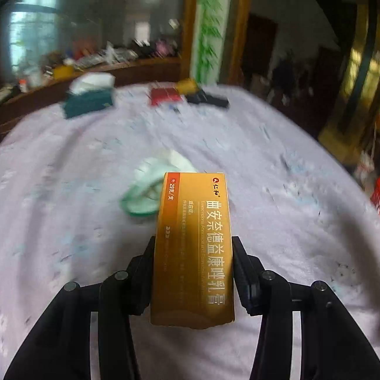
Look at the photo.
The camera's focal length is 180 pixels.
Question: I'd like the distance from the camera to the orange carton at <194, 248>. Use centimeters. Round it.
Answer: roughly 10 centimeters

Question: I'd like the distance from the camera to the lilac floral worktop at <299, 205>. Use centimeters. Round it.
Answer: roughly 22 centimeters

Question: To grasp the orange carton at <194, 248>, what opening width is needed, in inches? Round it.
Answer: roughly 2 inches

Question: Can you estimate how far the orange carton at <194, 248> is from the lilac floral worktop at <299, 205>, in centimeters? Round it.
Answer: roughly 19 centimeters

